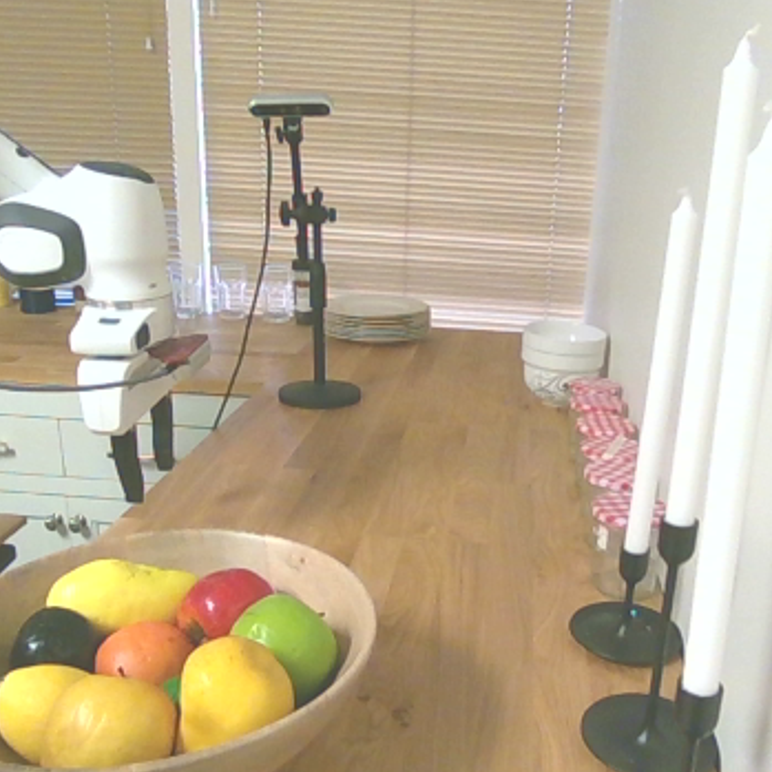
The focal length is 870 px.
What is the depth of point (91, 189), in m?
0.836
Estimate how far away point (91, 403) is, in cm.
85.2
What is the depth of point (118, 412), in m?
0.854
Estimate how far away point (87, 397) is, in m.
0.851
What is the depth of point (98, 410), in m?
0.853
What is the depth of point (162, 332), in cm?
90.3
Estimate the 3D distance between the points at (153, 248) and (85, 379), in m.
0.147
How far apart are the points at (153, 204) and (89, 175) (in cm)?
6.3
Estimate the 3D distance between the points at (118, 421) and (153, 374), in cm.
9.8
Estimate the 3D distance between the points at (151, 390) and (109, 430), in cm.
8.8
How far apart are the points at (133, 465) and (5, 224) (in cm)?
26.8
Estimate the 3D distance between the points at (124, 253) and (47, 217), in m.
0.077
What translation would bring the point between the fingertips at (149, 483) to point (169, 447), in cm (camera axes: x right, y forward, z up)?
1.4, 2.7, 4.0
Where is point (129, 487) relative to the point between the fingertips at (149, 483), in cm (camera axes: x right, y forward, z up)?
-0.3, -5.3, -0.2
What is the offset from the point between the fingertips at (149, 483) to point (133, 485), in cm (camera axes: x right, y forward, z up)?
0.2, -5.5, 0.1
